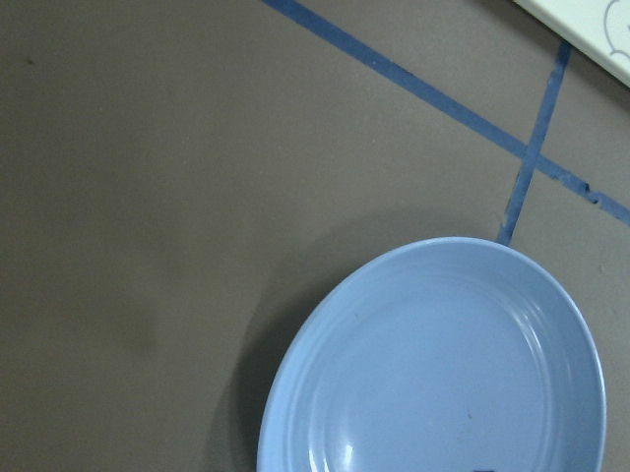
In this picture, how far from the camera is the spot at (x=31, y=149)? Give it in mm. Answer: About 190 mm.
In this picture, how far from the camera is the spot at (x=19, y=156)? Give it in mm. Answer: About 188 mm.
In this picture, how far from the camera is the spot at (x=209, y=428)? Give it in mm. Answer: About 210 mm.
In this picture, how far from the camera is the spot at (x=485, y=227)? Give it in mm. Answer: About 264 mm.
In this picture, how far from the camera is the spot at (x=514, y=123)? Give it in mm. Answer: About 273 mm.
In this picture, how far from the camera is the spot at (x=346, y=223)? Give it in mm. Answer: About 236 mm.
